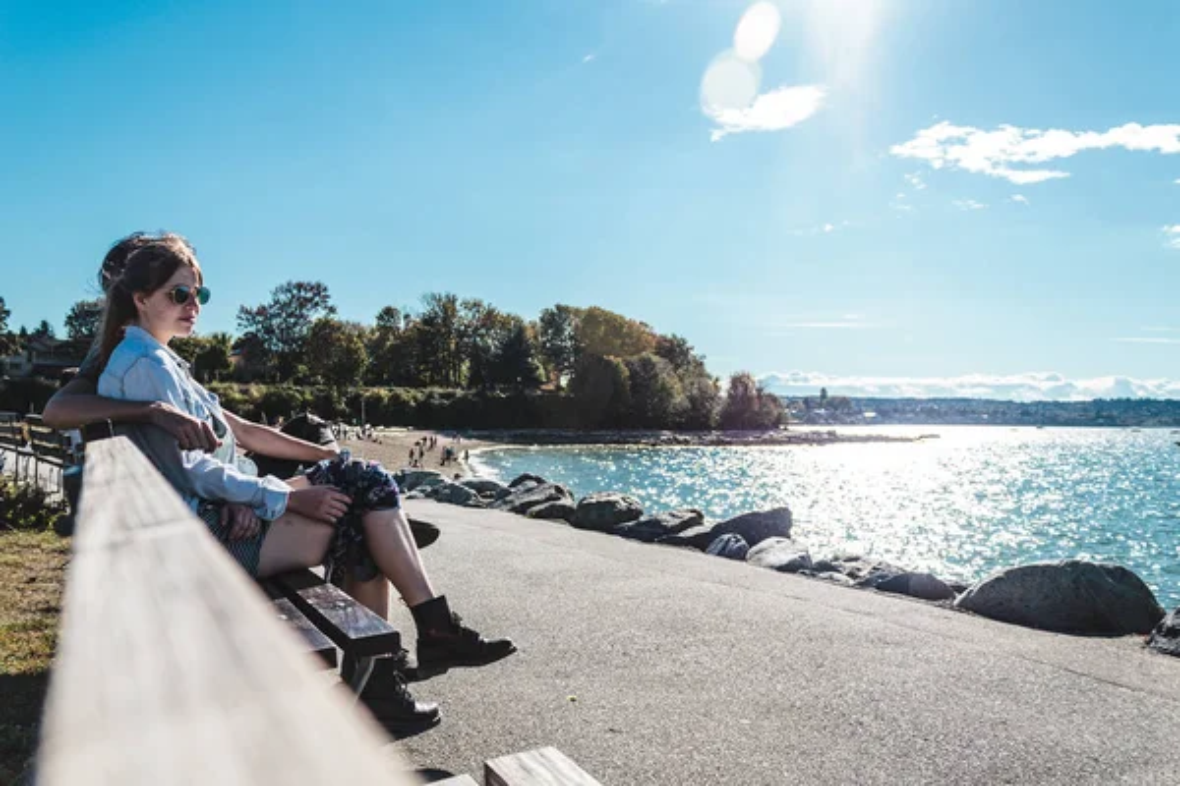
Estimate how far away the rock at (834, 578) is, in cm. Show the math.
Edges: (815, 574), (854, 582)
True span: about 39.0 cm
Span in the image = sqrt((854 - 815)^2 + (582 - 574)^2) = 40 px
Focal length: about 880 px
Depth = focal length * true span / span in the image = 880 * 39.0 / 40 = 858.0 cm
